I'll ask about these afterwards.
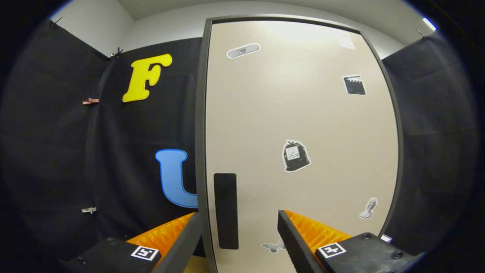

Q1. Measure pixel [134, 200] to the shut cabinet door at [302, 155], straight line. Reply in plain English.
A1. Approximately 0.802 meters.

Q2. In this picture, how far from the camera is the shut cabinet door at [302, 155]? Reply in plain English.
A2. It's about 0.228 meters away.

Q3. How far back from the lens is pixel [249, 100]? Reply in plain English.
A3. 0.241 meters from the camera.

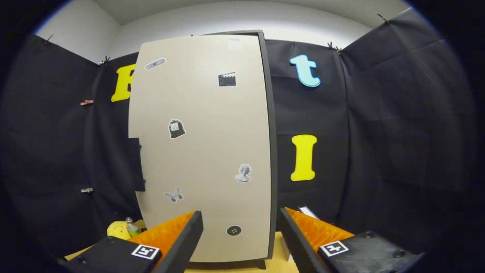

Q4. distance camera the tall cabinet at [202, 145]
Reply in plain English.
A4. Estimated at 0.371 meters.

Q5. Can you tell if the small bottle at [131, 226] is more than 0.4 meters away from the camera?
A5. Yes.

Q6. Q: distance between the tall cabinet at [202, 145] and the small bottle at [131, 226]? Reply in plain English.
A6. Around 0.597 meters, point to point.

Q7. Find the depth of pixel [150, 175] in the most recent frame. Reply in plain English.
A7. It's roughly 0.345 meters from the lens.

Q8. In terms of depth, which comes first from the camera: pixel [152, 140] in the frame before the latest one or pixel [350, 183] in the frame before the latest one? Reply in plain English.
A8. Should be pixel [350, 183] in the frame before the latest one.

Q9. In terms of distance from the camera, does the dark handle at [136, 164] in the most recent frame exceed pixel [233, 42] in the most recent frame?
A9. No.

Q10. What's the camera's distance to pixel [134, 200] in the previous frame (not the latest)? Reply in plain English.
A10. 0.628 meters.

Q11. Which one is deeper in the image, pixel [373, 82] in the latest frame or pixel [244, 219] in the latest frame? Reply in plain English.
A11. Pixel [373, 82] in the latest frame, I'd say.

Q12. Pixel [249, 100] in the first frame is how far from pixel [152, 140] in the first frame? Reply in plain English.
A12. It comes to 0.600 meters.

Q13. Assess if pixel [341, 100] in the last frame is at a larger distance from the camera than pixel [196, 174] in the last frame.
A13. Yes.

